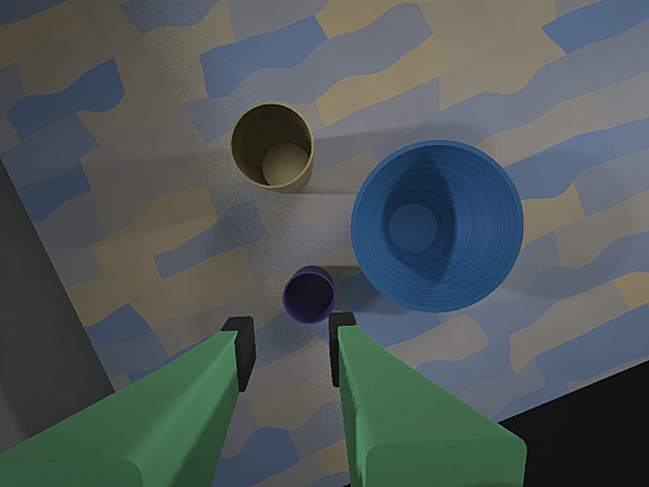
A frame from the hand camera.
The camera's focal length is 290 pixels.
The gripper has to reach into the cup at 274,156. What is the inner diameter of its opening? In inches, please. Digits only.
2.5
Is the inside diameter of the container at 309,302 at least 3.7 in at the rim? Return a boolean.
false
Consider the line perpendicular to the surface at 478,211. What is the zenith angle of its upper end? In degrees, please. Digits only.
58
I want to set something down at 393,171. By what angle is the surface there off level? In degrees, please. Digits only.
61
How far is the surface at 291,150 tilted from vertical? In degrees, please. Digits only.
89
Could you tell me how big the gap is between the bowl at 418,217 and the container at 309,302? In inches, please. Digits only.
1.5
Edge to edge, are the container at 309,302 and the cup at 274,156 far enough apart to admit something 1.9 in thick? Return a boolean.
true
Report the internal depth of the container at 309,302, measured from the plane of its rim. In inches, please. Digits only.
1.8
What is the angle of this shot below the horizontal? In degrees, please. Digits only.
87
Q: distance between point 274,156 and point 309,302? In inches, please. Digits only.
6.3
